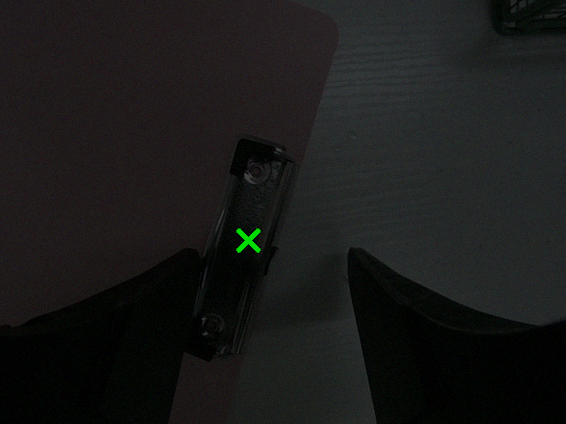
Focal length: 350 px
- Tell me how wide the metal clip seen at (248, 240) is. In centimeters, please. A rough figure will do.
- 3 centimetres
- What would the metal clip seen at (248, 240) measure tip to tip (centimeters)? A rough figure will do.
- 10 centimetres
